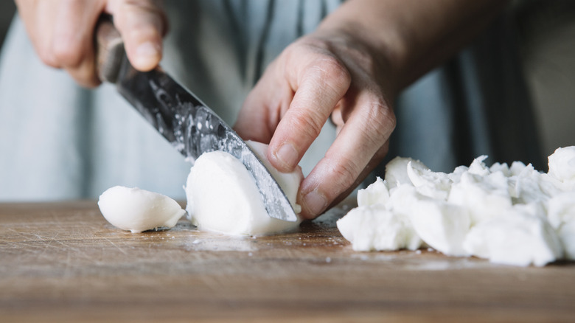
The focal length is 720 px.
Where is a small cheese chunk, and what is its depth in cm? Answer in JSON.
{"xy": [138, 209], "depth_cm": 40.3}
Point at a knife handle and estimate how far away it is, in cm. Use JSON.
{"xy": [108, 49], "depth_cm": 52.4}
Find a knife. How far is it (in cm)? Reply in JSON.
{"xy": [180, 116], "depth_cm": 45.7}
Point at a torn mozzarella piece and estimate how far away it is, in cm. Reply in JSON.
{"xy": [234, 195], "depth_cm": 39.7}
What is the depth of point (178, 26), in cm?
67.5
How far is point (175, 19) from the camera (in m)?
0.675
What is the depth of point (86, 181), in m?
0.675
